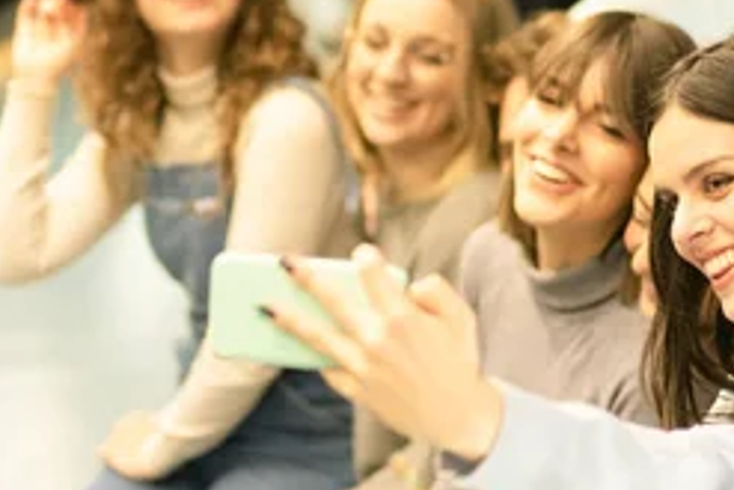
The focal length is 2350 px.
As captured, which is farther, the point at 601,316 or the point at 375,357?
the point at 601,316

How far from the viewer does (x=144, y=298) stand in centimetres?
824

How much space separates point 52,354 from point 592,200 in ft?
15.1

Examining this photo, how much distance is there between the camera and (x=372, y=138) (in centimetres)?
368

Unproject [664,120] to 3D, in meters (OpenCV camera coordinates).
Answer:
(0.28, -0.12, 2.21)

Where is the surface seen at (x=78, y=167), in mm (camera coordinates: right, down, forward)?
(-493, -132, 4030)

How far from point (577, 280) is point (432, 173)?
72 cm

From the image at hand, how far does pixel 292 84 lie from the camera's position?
12.5 feet

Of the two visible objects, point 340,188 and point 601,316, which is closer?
point 601,316

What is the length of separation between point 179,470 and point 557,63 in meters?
1.15

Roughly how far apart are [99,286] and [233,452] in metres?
4.75

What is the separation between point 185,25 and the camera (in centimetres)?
380

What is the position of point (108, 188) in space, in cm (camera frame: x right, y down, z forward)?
(-44, -10, 403)

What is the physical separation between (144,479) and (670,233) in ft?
5.49

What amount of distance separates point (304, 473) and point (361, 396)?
1.98 meters

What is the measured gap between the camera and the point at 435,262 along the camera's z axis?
11.7ft

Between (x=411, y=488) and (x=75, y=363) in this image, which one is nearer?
(x=411, y=488)

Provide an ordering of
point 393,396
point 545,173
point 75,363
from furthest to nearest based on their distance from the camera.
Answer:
point 75,363, point 545,173, point 393,396

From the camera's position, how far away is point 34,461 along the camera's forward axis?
6207 millimetres

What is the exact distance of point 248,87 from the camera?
3.81 metres

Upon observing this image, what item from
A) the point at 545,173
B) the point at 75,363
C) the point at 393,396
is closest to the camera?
the point at 393,396

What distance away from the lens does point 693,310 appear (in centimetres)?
234

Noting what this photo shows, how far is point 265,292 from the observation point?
1.80 m
